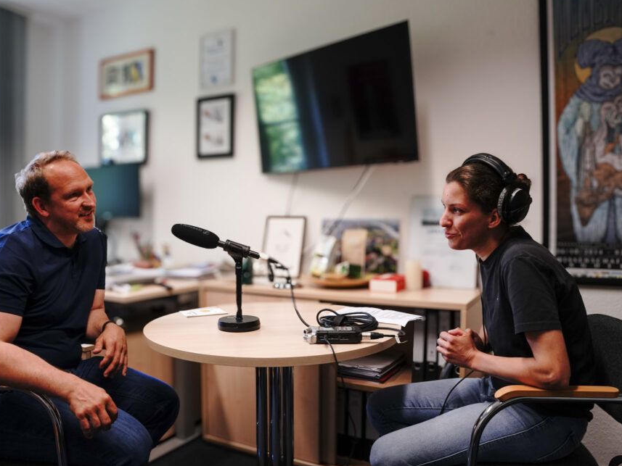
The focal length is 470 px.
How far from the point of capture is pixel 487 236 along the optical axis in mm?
1338

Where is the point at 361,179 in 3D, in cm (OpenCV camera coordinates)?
(27, -28, 248)

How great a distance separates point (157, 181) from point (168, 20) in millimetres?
1082

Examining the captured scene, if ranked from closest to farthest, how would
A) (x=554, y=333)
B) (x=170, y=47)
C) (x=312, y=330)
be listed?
(x=554, y=333) < (x=312, y=330) < (x=170, y=47)

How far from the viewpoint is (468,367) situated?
1253 mm

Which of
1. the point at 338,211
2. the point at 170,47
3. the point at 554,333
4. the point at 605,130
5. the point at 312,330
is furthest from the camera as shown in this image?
the point at 170,47

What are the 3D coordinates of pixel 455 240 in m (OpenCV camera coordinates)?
(0.42, 0.02, 1.38)

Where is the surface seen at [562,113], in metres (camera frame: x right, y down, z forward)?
(1.08, -0.52, 2.02)

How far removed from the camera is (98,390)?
120 centimetres

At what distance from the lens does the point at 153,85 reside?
10.6 feet

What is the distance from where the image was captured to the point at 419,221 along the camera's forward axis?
2320 millimetres

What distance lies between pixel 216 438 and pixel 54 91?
2.97m

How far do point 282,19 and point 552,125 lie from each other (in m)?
1.59

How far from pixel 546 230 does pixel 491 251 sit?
0.89 meters

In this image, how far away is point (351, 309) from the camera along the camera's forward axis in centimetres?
167

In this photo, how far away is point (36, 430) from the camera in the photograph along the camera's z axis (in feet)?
4.15

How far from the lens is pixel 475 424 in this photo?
1.10m

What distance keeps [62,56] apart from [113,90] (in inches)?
26.2

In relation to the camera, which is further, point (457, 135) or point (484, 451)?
point (457, 135)

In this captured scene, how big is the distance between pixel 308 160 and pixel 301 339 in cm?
137

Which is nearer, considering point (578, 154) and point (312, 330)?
point (312, 330)

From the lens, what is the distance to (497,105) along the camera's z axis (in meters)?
2.17

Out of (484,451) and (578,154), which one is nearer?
(484,451)
